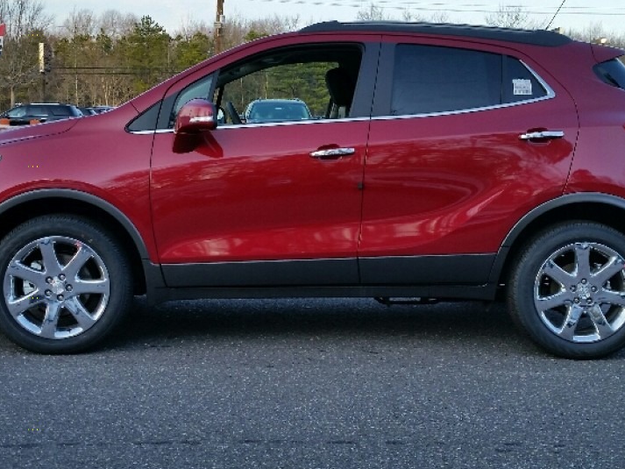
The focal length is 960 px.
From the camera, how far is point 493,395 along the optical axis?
4710 millimetres

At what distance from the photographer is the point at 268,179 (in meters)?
5.20

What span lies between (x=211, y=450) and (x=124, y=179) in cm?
183

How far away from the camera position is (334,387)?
4802 mm

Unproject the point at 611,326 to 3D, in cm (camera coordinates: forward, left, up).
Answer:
(534, -164, -50)

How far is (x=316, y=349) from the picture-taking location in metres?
5.57

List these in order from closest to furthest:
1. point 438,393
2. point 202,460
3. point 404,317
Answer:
point 202,460 → point 438,393 → point 404,317

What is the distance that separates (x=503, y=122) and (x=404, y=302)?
47.6 inches

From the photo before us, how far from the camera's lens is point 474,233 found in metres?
5.29

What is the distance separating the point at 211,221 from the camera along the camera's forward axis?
17.1 ft

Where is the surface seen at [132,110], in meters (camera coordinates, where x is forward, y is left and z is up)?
(5.31, 1.00, 0.69)

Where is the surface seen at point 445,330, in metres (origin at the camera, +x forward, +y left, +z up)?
(6.09, -0.84, -0.60)

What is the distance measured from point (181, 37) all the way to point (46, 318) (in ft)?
227

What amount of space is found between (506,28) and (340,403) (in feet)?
8.10

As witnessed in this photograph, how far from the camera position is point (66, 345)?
5.28m

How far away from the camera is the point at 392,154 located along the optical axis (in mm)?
5234

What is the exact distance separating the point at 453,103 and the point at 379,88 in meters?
0.43

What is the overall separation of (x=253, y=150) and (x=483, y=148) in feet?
4.12

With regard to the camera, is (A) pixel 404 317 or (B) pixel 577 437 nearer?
(B) pixel 577 437

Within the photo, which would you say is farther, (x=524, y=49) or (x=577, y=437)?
(x=524, y=49)

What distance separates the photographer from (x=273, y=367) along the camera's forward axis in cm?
516

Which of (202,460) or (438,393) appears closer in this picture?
(202,460)

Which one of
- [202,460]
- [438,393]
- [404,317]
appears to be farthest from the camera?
[404,317]
